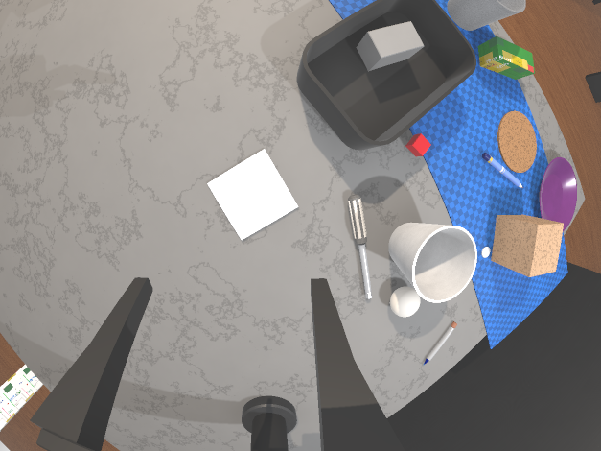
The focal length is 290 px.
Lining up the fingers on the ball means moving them 17.3 centimeters to the right and 20.7 centimeters down.
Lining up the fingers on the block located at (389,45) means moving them 14.1 centimeters to the right and 8.7 centimeters up.
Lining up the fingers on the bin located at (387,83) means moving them 15.3 centimeters to the right and 3.6 centimeters up.
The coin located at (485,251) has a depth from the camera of 38.5 centimeters.
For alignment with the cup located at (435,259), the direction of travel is right.
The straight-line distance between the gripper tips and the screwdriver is 27.4 centimeters.
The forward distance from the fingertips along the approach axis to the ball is 15.6 centimeters.
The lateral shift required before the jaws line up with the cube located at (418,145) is 18.7 centimeters to the right.
